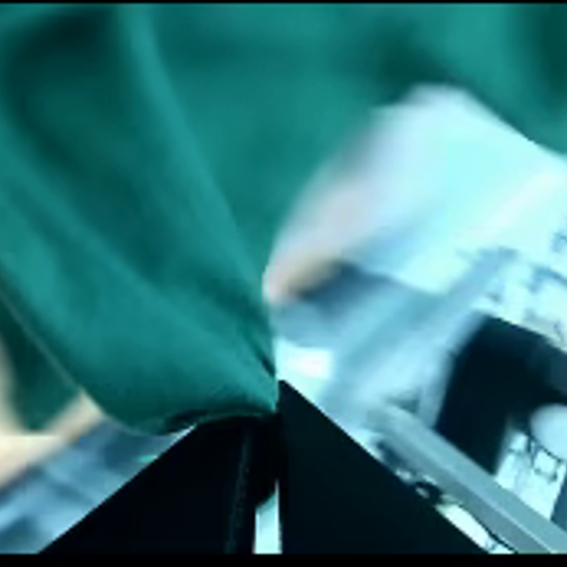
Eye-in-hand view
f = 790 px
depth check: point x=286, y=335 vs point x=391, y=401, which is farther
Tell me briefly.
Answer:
That's point x=391, y=401.
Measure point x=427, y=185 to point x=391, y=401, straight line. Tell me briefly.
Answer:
Around 15.8 cm, point to point.
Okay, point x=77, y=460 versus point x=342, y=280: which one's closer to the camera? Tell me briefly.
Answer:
Point x=77, y=460, I think.
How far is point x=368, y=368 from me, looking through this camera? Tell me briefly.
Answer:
Close to 58.4 cm.
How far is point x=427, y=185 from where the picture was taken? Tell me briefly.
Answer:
I'd estimate 56.2 cm.
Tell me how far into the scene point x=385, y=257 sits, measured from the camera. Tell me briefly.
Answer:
Around 54.1 cm.
